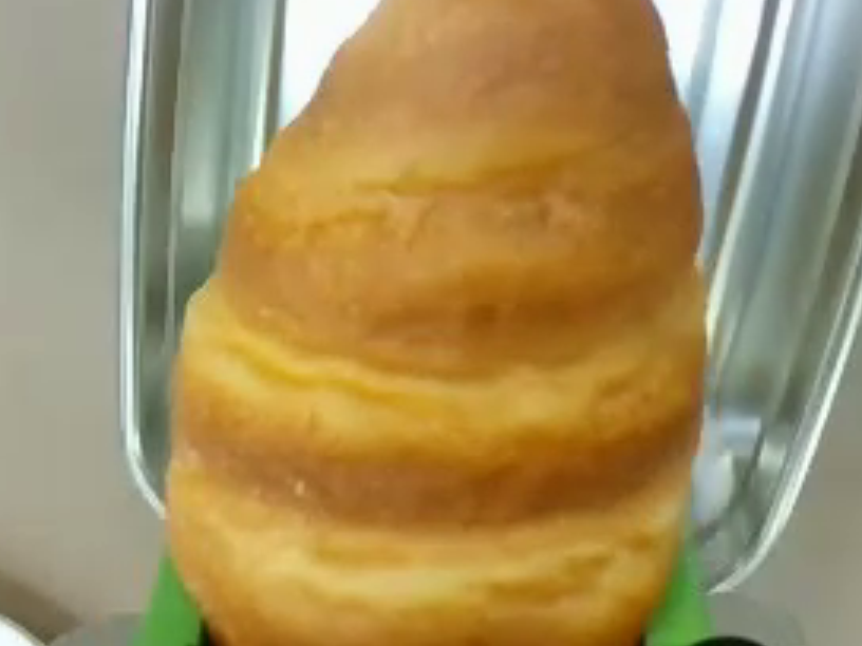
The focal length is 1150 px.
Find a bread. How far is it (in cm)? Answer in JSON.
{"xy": [438, 391], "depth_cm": 10.1}
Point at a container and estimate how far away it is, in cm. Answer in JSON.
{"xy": [179, 77], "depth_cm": 19.7}
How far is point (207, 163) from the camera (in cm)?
21.7
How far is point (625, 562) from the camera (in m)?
0.107
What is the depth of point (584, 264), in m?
0.100
